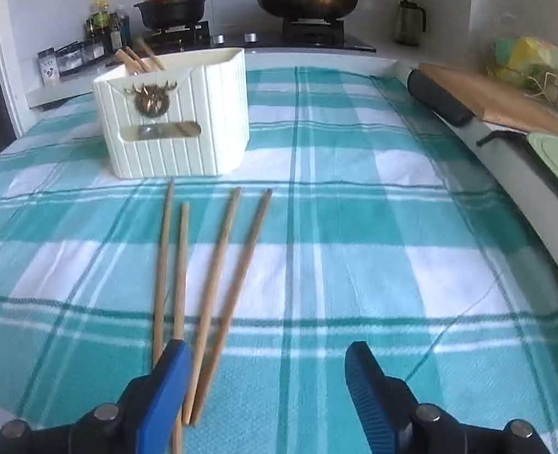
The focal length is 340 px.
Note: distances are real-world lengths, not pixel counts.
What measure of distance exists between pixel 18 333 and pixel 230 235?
0.654 ft

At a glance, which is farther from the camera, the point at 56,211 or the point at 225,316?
the point at 56,211

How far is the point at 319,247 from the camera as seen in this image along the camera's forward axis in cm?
27.2

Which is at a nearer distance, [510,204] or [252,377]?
[252,377]

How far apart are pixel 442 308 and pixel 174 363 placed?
0.196m

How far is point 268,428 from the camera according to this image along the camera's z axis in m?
0.157

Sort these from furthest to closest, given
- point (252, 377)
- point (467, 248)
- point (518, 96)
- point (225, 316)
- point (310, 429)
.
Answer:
1. point (518, 96)
2. point (467, 248)
3. point (225, 316)
4. point (252, 377)
5. point (310, 429)

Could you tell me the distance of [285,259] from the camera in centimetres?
26.2

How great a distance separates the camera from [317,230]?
11.38 inches

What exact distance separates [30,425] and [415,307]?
0.905 feet

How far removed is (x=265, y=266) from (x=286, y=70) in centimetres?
62.3

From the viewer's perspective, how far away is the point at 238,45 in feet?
2.653

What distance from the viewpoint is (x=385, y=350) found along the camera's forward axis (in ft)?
0.638

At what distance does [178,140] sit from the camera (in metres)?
0.338

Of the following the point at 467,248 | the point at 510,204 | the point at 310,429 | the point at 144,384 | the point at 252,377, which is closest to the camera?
the point at 144,384

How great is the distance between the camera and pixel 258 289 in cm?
23.7

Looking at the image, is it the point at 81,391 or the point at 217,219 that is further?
the point at 217,219

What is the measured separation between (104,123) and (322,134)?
27.9 cm

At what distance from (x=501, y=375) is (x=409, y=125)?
41.3cm

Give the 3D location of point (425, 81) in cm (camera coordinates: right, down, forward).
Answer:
(27.3, -27.5, 54.2)

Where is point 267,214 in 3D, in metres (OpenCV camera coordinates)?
(-0.010, -0.011, 0.308)

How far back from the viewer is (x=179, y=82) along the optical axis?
0.976 ft

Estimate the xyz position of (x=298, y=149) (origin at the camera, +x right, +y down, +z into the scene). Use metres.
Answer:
(0.024, -0.095, 0.408)
